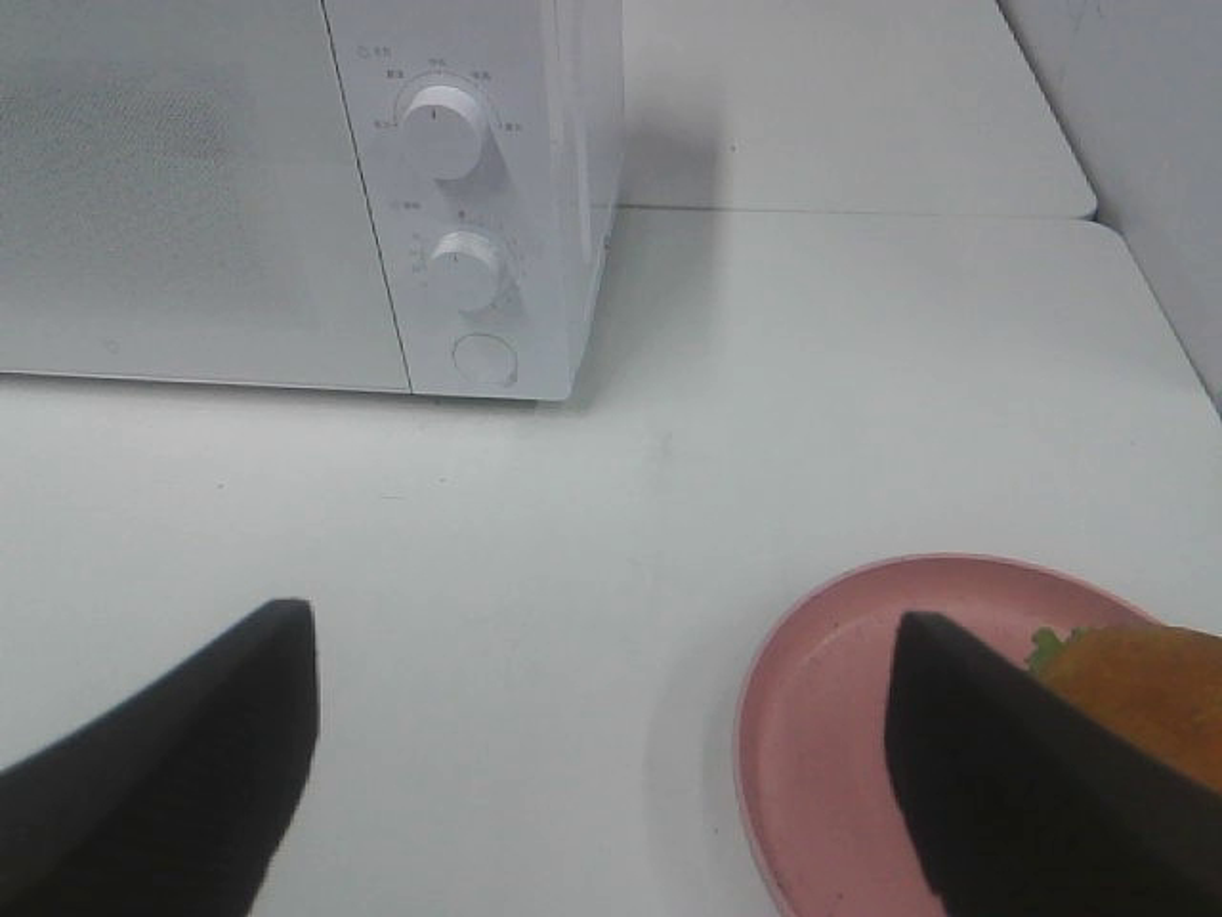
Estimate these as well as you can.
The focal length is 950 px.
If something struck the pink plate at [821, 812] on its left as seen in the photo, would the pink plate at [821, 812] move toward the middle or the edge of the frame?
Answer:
the edge
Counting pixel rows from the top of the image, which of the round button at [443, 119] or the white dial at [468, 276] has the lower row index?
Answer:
the round button
